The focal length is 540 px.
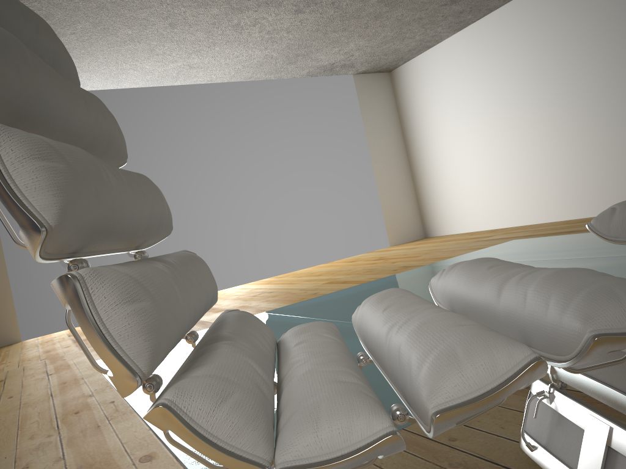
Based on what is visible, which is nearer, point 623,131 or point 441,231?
point 623,131

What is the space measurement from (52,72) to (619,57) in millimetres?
5502

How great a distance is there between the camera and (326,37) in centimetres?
579

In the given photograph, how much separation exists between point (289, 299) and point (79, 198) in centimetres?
364

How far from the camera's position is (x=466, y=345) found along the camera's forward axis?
543 mm

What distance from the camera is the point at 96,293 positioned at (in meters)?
0.50

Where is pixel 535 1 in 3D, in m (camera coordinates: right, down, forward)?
(2.31, -2.26, 5.64)

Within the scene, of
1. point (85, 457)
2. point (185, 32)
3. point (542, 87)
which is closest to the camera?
point (85, 457)

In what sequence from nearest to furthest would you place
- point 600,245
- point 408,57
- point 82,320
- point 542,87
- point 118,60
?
1. point 82,320
2. point 600,245
3. point 118,60
4. point 542,87
5. point 408,57

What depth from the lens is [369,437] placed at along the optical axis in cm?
50

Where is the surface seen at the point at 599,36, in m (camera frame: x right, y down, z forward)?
(2.71, -1.72, 5.13)

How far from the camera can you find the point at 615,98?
510 cm

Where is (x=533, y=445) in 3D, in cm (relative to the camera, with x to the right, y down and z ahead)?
(39, 40, 96)

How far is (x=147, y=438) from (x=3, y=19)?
126 cm

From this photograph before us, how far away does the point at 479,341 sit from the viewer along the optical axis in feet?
1.78

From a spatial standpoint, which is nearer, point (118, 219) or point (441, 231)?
point (118, 219)

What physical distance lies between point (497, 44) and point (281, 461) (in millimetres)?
6411

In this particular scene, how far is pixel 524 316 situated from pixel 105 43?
4864 mm

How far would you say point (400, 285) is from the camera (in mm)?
3610

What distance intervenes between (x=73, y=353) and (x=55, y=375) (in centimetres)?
72

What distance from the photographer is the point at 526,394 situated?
133cm

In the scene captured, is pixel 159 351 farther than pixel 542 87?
No

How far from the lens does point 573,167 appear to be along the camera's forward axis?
560 cm
